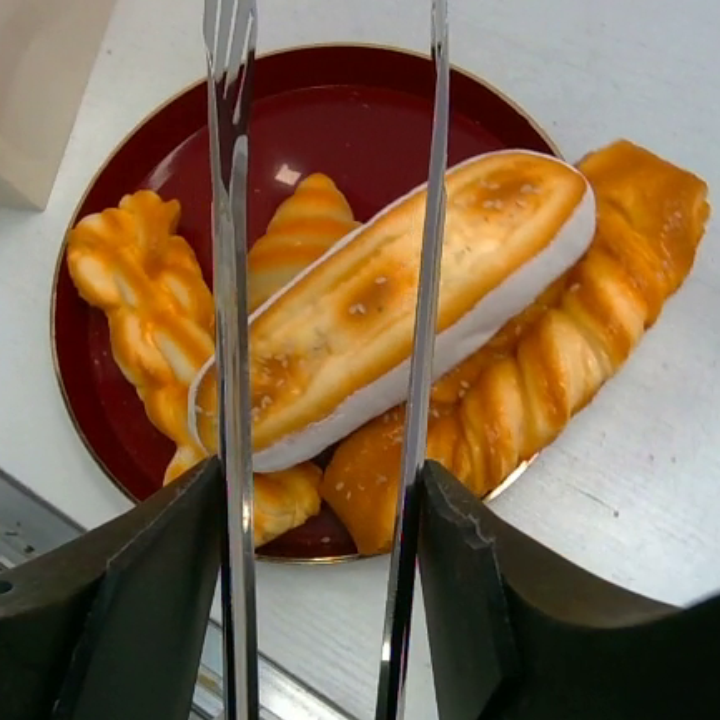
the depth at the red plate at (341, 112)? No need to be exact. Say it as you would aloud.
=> forty centimetres
